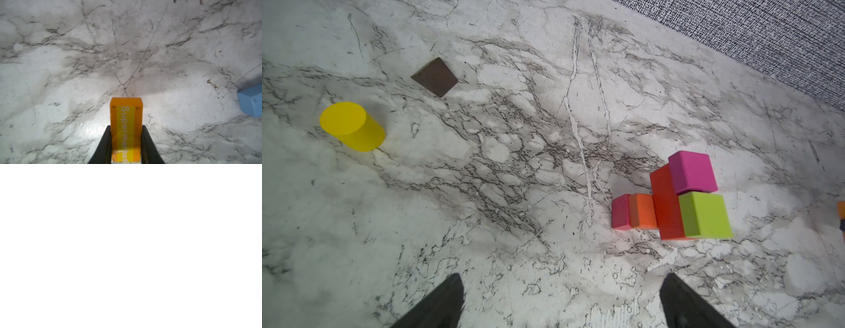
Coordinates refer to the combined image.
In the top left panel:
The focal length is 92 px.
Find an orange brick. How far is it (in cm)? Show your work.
Pixel: (126, 113)
Edges: (110, 130), (141, 130)
Size in pixels = 141 - 110 = 31 px
Physical size ≈ 2.6 cm
Depth = focal length · physical size / size in pixels = 92 · 2.6 / 31 = 7.7 cm
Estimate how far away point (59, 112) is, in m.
0.134
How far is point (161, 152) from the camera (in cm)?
14.1
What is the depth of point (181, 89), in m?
0.122
